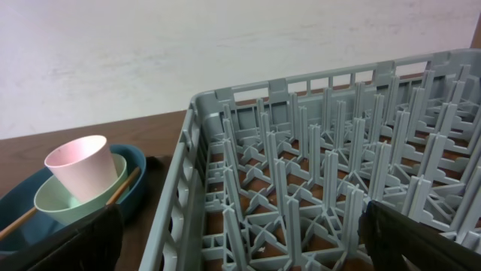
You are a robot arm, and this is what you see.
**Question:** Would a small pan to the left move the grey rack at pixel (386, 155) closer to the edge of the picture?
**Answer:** yes

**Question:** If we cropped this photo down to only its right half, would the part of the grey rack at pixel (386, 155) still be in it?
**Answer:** yes

